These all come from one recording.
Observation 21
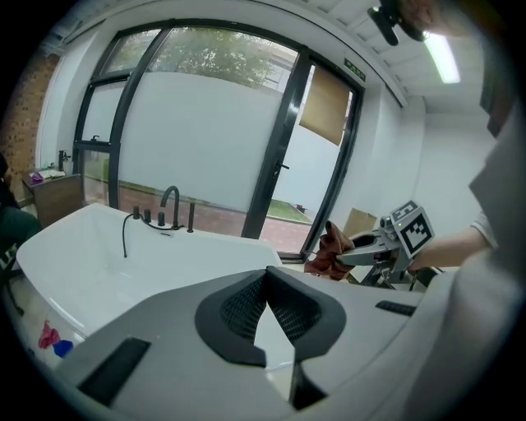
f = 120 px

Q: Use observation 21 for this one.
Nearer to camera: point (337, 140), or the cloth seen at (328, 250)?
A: the cloth seen at (328, 250)
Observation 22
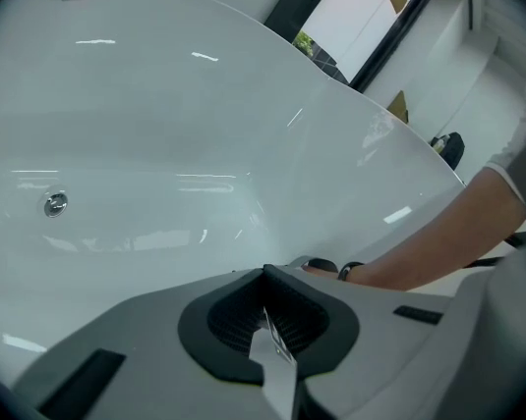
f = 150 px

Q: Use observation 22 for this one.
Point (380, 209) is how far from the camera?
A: around 30.0 cm
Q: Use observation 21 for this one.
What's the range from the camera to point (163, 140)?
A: around 84.5 cm
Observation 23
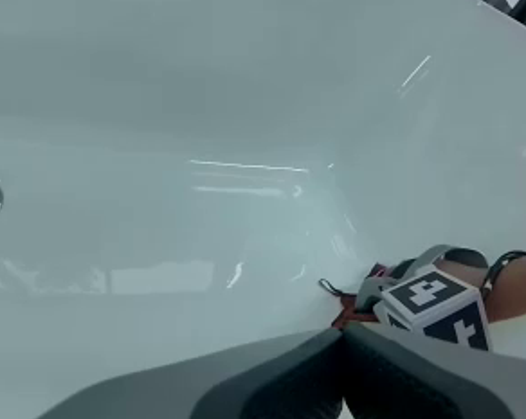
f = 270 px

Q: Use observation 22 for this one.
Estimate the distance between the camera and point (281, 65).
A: around 28.2 cm
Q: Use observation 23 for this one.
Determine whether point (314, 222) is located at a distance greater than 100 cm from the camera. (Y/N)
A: N
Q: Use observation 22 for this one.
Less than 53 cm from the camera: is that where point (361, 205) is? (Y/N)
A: Y
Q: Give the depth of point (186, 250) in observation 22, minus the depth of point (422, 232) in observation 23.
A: -5.0 cm
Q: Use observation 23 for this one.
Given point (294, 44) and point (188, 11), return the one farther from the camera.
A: point (294, 44)
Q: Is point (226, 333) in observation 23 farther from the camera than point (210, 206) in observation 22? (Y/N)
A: N
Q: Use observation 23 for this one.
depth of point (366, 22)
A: around 33.1 cm
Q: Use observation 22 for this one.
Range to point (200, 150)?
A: around 35.8 cm
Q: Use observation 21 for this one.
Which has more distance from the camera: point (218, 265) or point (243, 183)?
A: point (243, 183)
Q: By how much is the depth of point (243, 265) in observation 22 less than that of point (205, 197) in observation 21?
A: 75.1 cm
